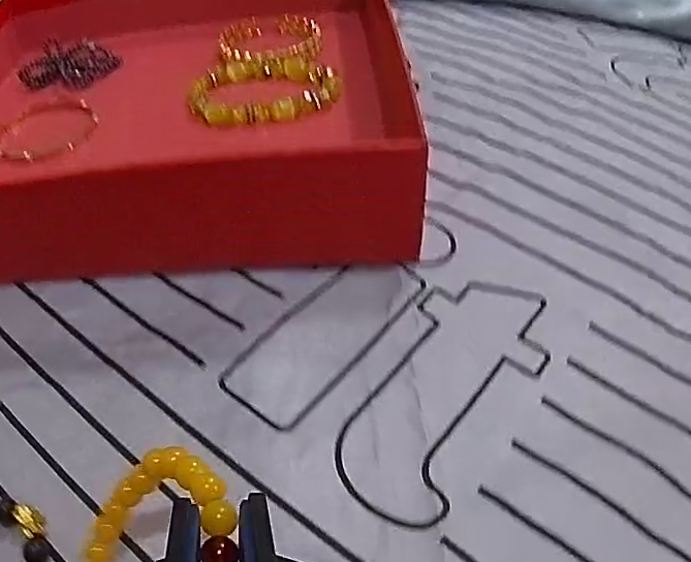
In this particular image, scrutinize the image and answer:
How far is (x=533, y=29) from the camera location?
1.222 ft

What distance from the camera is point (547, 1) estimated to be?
0.39m

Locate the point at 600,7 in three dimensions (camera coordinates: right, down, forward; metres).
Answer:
(0.179, -0.186, 0.384)

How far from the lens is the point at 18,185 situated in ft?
0.62

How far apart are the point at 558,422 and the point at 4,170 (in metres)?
0.27

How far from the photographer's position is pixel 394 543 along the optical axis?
0.16 m

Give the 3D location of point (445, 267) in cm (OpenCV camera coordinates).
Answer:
(3.6, -0.5, 22.8)

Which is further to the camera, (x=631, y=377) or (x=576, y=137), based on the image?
(x=576, y=137)

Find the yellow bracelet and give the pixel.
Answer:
(162,526)

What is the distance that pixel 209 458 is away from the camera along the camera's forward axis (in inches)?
6.92

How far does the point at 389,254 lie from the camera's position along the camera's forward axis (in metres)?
0.22

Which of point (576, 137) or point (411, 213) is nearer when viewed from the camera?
point (411, 213)

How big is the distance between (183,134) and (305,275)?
0.11 metres

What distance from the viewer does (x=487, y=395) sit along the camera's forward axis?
190mm

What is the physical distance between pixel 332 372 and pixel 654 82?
0.912 feet

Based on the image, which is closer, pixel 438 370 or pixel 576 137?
pixel 438 370

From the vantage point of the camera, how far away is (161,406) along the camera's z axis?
18.7 centimetres

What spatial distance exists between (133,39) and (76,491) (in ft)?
1.01
